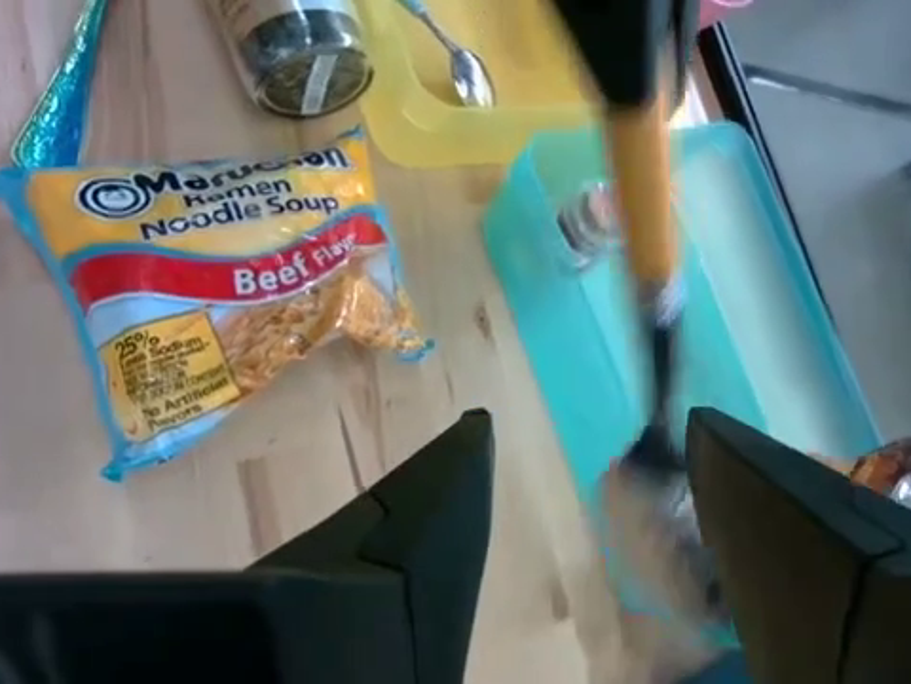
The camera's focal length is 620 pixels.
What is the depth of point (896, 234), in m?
2.608
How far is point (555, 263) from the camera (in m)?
0.292
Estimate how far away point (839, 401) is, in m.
0.387
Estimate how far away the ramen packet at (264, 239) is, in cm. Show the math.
Physical size ≈ 11.7 cm
Edges: (74, 318), (374, 195)
Size in pixels = √((374 − 74)² + (318 − 195)²) = 324 px
Depth = focal length × physical size ÷ size in pixels = 620 × 11.7 ÷ 324 = 22.4 cm
